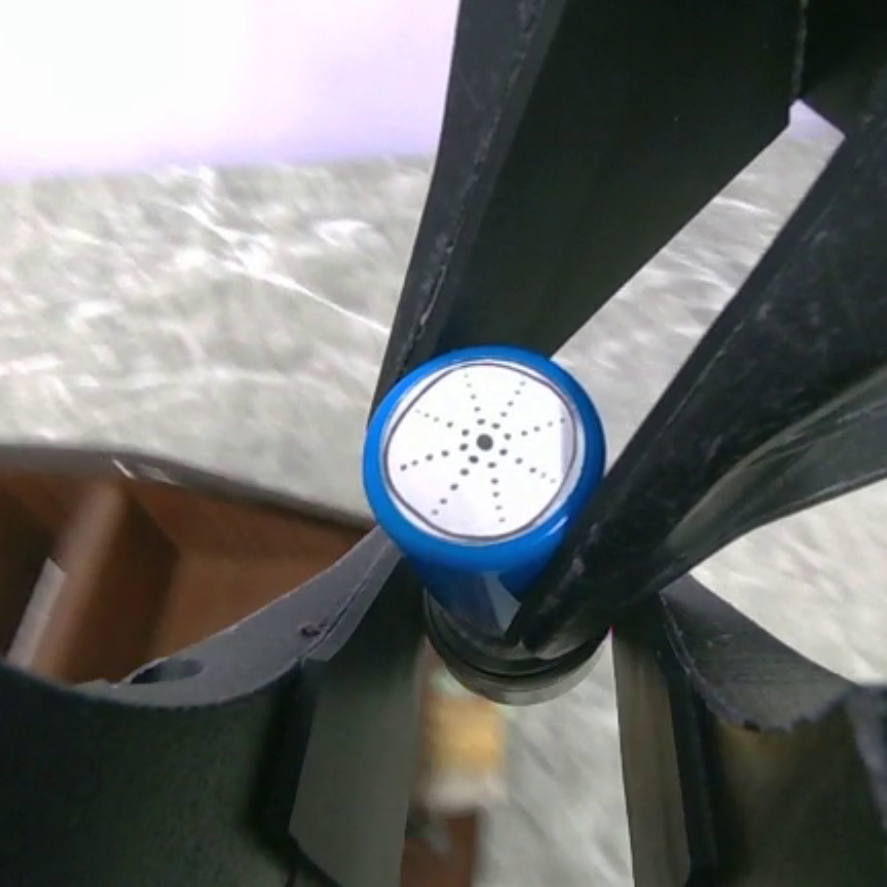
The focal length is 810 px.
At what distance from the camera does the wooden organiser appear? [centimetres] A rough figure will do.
20 cm.
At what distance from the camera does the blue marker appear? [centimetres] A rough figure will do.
9 cm.
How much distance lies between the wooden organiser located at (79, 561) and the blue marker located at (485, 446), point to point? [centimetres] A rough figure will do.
16 cm.
